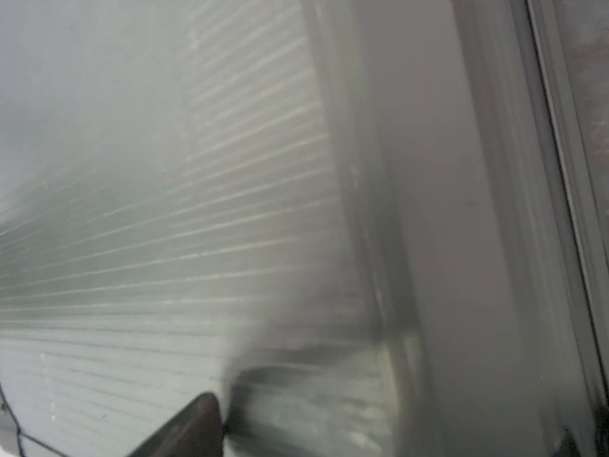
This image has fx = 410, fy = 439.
**Question:** The ribbed lid near 145,144 from the spot at 27,2, distance (mm)?
**Answer:** I'd say 86 mm.

**Question:** Need the closer of the spot at 268,371 and the spot at 294,91 to the camera.
**Answer:** The spot at 294,91 is nearer the lens.

**Question:** Quick check: how far is the spot at 268,371 from the spot at 281,390 (mm)?
**Answer:** Around 5 mm, point to point.

**Question:** So how far away from us is the ribbed lid near 145,144 in this picture (mm)?
**Answer:** That's 118 mm.

**Question:** Which one is deeper in the image, the spot at 27,2 or the spot at 170,235?
**Answer:** I'd go with the spot at 27,2.

**Question:** Of the spot at 281,390 and the spot at 21,278, which is a longer way from the camera?
**Answer:** The spot at 21,278 is further away.

**Question:** Quick one: depth of the spot at 316,192 (mm)?
**Answer:** It's roughly 74 mm from the lens.

**Question:** Now find how far the spot at 21,278 is from the spot at 170,235. I need it in mm.
**Answer:** 146 mm

